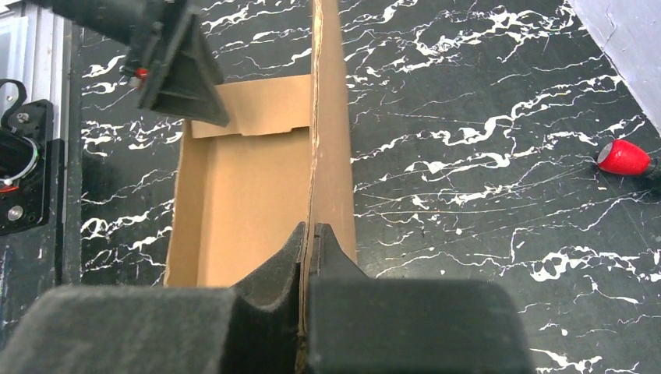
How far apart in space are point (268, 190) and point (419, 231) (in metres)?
0.181

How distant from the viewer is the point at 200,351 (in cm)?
2.9

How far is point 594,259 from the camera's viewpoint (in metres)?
0.348

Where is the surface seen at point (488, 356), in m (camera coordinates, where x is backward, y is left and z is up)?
(-0.029, -0.014, -0.014)

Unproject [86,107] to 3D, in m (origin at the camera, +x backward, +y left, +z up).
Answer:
(-0.490, 0.359, 0.121)

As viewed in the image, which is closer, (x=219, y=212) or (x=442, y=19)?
(x=219, y=212)

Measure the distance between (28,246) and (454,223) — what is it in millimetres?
530

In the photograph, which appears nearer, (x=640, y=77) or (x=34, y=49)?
(x=640, y=77)

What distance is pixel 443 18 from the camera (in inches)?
18.50

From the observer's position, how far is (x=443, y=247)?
1.211 ft

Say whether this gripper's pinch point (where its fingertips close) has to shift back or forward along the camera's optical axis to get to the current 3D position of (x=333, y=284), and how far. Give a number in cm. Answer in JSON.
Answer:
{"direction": "back", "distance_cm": 11.5}

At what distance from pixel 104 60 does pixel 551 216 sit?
0.653 metres

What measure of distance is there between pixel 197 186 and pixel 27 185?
0.259 metres

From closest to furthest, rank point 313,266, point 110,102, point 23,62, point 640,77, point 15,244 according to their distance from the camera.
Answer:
point 313,266
point 640,77
point 15,244
point 110,102
point 23,62

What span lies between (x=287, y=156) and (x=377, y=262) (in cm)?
16.4

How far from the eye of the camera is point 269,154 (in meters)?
0.411

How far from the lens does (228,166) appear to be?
411 mm

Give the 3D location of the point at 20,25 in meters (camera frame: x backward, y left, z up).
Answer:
(-0.565, 0.523, 0.278)

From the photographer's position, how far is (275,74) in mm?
471

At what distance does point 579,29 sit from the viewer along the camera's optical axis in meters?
0.440

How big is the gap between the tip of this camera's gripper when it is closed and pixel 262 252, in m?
0.249

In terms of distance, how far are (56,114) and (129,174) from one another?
0.175m

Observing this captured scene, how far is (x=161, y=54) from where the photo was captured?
0.871 feet

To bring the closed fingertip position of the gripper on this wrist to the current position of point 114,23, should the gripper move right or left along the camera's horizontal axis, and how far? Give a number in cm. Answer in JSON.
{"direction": "left", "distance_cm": 16.4}

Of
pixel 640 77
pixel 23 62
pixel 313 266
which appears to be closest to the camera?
pixel 313 266

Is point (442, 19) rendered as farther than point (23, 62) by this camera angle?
No

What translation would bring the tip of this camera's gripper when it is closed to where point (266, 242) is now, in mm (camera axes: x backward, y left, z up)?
(-235, 66, -42)
